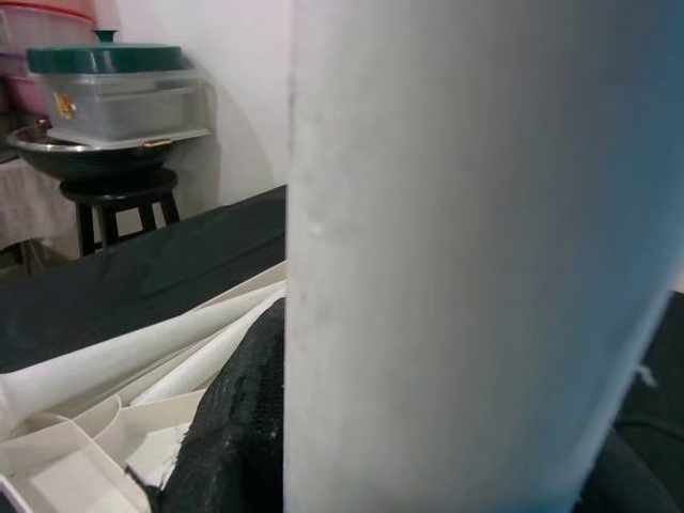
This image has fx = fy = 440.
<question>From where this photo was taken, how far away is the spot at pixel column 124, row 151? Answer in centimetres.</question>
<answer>83.4cm</answer>
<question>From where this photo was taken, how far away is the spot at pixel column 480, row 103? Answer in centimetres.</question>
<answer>4.1cm</answer>
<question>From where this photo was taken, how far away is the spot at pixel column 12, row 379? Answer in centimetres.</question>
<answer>32.3cm</answer>
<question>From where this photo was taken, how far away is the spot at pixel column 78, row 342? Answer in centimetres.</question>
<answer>44.5cm</answer>
